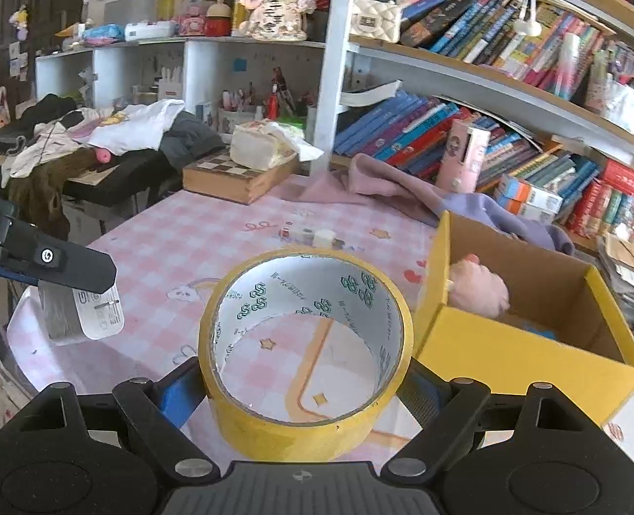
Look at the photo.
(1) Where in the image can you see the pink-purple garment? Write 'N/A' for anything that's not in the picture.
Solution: (409, 191)
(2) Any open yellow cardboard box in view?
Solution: Yep.
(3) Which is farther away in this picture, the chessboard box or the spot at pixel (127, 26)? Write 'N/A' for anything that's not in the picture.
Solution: spot at pixel (127, 26)
